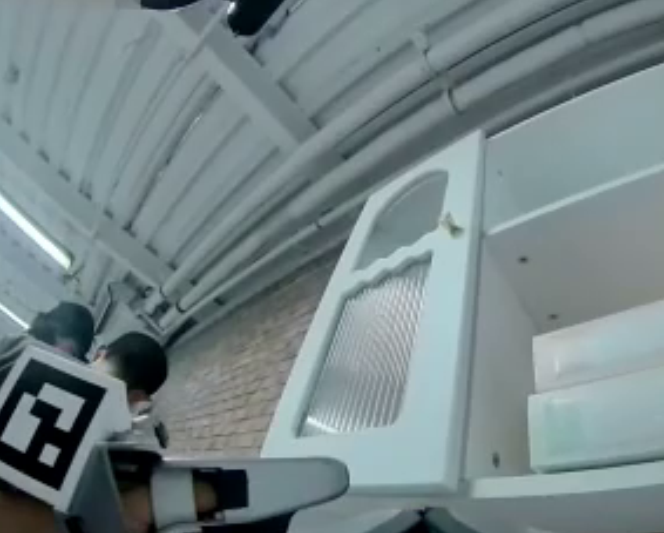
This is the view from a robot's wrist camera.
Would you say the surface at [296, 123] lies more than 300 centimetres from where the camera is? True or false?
false
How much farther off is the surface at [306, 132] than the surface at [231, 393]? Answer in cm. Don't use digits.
twenty-three centimetres
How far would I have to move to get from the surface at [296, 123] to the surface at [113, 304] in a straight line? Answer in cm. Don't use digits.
two hundred fifty-nine centimetres
